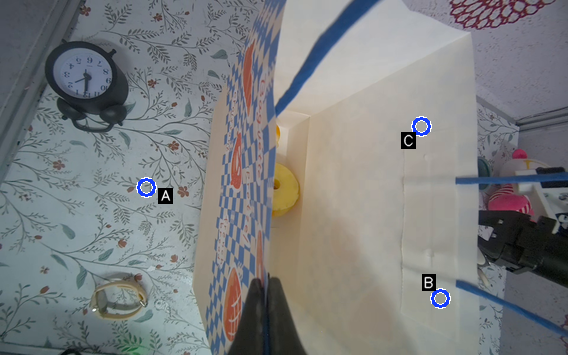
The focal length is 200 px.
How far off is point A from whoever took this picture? Roughly 32.6 centimeters
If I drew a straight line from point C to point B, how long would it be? Roughly 13.2 centimeters
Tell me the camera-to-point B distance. Roughly 15.7 centimeters
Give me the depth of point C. Roughly 17.4 centimeters
